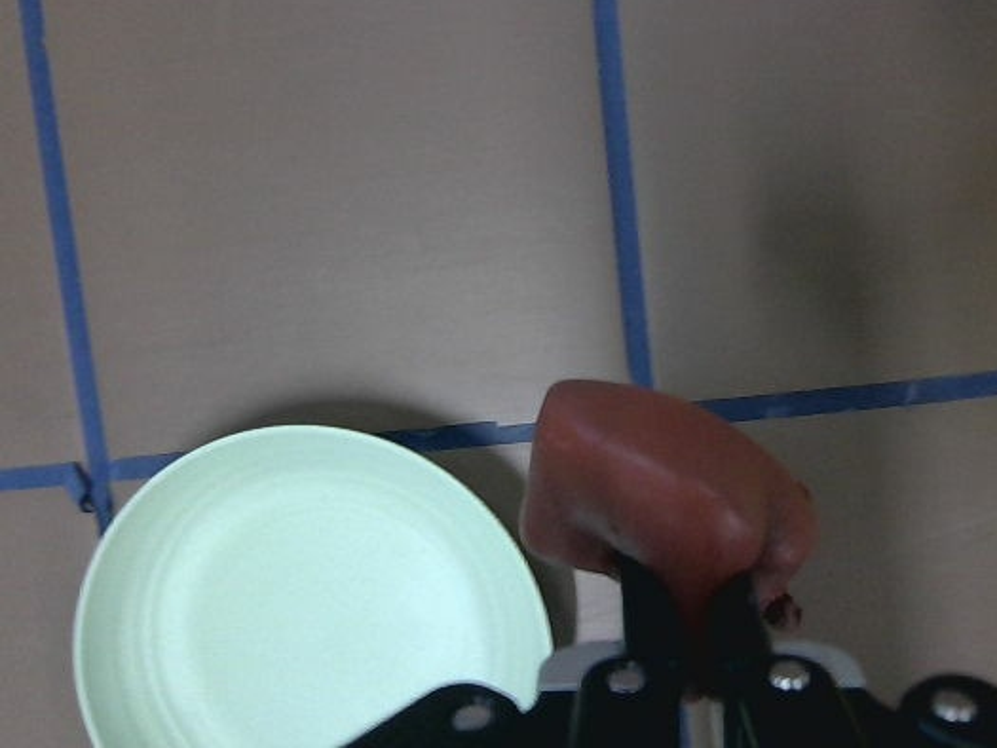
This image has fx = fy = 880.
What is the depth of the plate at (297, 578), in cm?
36.6
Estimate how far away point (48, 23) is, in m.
0.355
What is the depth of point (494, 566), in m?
0.364
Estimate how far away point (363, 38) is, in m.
0.357
